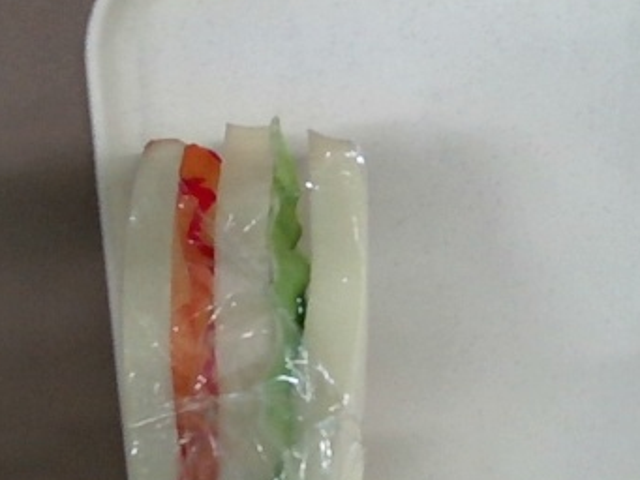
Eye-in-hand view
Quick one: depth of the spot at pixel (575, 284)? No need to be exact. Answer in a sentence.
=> I'd say 22 centimetres.
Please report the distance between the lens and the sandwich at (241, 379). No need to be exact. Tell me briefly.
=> About 13 centimetres from the camera.
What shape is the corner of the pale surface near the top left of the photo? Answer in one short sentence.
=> The corner is rounded.
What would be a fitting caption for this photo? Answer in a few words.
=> Plastic-wrapped sandwich on a white tray
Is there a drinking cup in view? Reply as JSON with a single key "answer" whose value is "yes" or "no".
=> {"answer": "no"}
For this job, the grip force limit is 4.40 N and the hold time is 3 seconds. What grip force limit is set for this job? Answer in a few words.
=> 4.40 N
